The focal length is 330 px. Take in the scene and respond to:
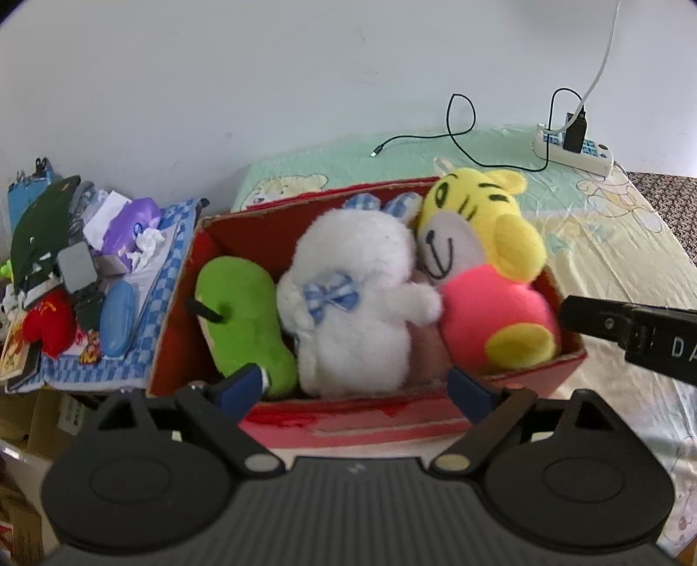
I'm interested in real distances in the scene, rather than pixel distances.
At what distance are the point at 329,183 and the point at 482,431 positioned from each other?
517 millimetres

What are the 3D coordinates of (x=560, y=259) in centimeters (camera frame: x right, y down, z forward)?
(26.4, -4.1, 36.9)

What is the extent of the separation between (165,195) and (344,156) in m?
0.455

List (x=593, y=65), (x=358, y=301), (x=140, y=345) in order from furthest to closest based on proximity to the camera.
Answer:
(x=593, y=65) > (x=140, y=345) > (x=358, y=301)

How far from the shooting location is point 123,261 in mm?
468

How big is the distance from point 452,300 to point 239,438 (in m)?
0.188

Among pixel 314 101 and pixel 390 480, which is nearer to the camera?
pixel 390 480

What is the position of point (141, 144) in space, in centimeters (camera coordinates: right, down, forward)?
(-49.1, -32.8, 55.2)

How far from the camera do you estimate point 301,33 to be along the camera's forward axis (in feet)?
1.440

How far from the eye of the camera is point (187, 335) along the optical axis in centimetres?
24.3

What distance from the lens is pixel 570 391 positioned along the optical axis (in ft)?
0.874

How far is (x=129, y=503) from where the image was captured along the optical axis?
1.49 inches

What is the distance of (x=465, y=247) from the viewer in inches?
8.57

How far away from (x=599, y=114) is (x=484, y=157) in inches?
16.31

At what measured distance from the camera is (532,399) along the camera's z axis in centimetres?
8.5

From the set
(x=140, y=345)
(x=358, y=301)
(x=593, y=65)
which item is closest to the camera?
(x=358, y=301)

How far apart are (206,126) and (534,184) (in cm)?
63.9

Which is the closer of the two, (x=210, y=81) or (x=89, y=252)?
(x=89, y=252)

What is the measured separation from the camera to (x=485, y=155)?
1.757 ft

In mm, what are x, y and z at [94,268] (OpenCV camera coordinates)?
(-462, -38, 424)

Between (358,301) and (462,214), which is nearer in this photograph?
(358,301)

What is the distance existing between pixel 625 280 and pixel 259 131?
0.695 m

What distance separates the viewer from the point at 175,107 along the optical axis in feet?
1.668
